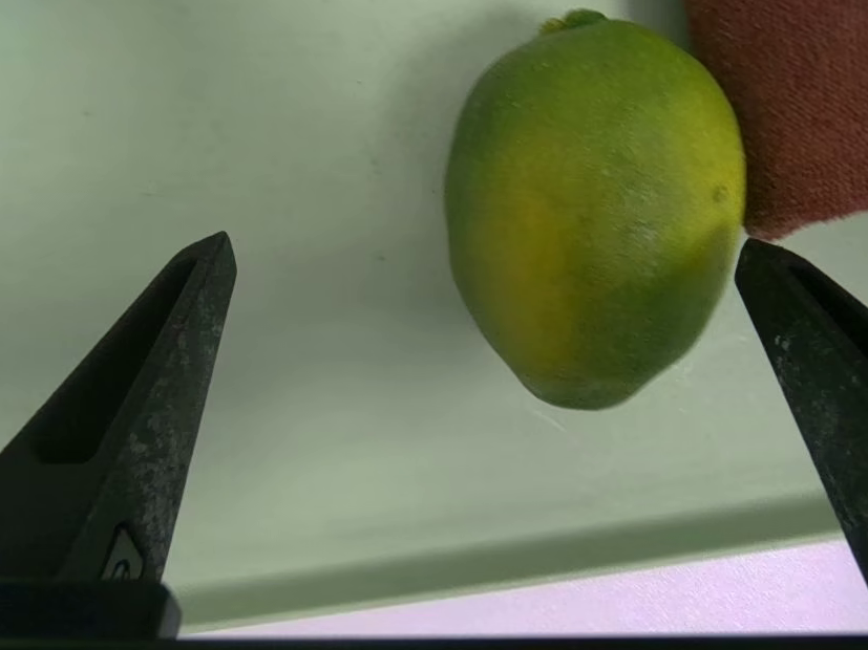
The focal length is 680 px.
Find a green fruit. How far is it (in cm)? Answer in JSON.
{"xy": [595, 211], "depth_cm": 12.5}
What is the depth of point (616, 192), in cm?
12.4
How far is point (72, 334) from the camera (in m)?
0.197
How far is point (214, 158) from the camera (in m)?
0.190
